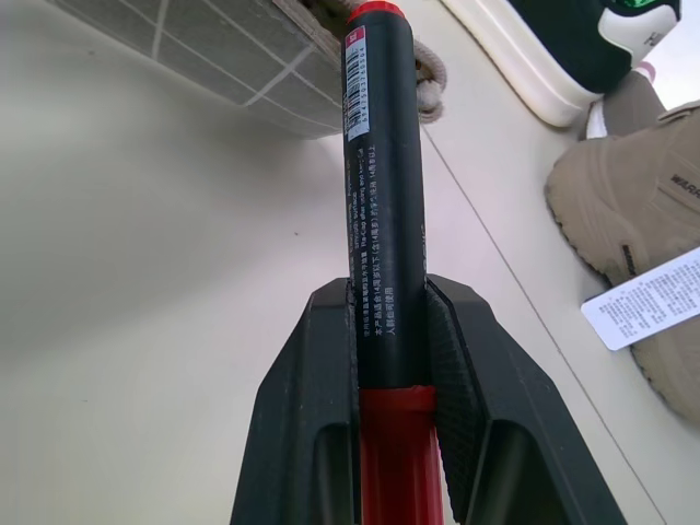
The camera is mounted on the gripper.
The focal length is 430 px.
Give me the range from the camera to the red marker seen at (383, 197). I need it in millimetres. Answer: 91 mm or so.
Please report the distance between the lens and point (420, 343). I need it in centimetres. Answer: The depth is 8.5 cm.
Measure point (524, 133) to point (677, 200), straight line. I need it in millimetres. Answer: ~128 mm
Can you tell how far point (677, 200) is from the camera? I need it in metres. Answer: I'd estimate 0.282 m.
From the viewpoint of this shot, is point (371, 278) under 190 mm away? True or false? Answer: True
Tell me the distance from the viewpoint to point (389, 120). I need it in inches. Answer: Looks like 3.7 in.
